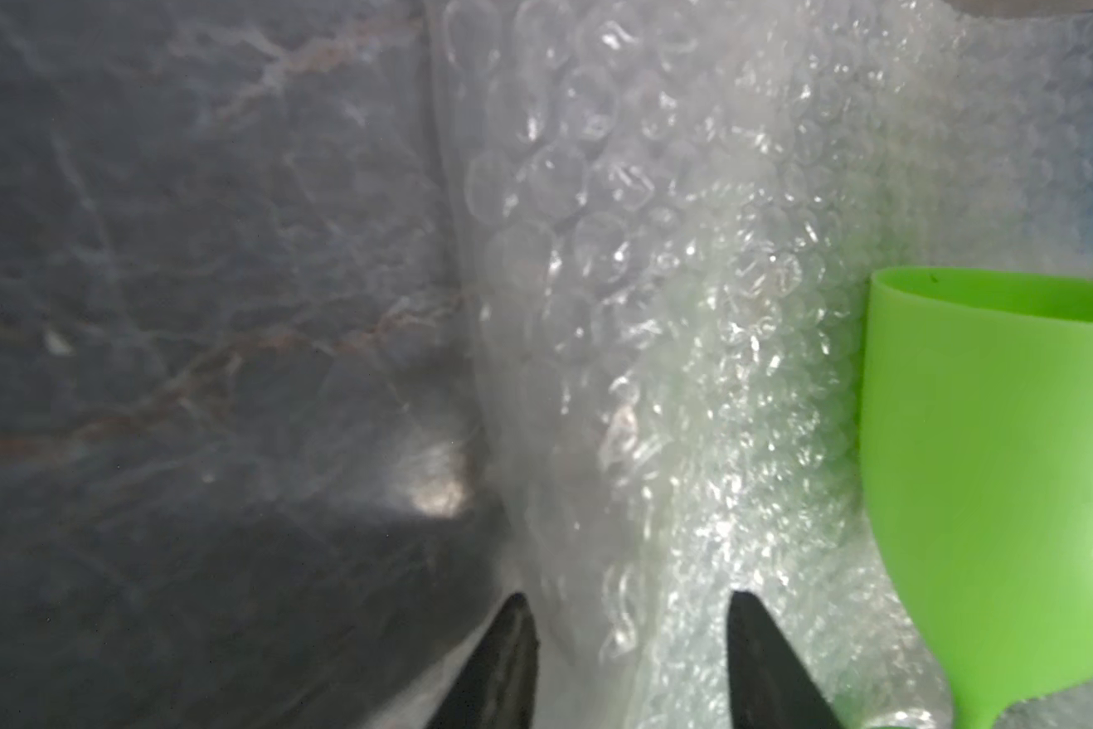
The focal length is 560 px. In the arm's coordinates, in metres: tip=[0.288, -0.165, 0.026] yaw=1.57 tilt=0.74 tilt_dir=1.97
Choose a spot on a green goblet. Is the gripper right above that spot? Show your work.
Green goblet: pixel (1051, 396)
Going straight down, the gripper lands at: (578, 561)
Error right in the picture ≈ 0.083 m
Error up in the picture ≈ 0.025 m
Picture right, in the arm's axes = (cos(yaw), sin(yaw)) = (cos(1.57), sin(1.57)) = (0.001, 1.000)
Picture up, in the arm's axes = (-sin(yaw), cos(yaw)) = (-1.000, 0.001)
Move = error right × picture right + error up × picture up = 0.083 × (0.001, 1.000) + 0.025 × (-1.000, 0.001) = (-0.025, 0.083) m
Goal = tip + move = (0.288, -0.165) + (-0.025, 0.083) = (0.263, -0.082) m
Distance to move = √((-0.025)² + 0.083²) = 0.087 m
Lined up (within 0.02 m)? 0.087 ≥ 0.02, so no
